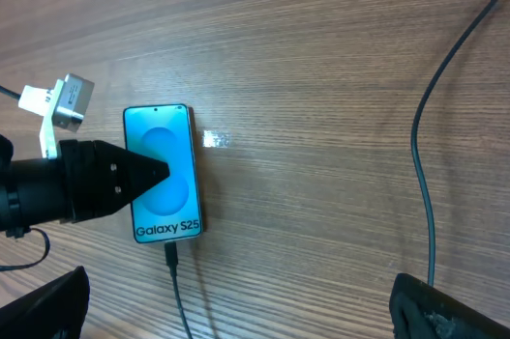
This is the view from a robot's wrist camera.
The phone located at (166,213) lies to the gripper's left.
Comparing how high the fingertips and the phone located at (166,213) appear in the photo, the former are lower.
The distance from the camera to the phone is 31.4cm.
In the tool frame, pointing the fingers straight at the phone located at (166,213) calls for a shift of 7.4cm to the left and 9.7cm down.
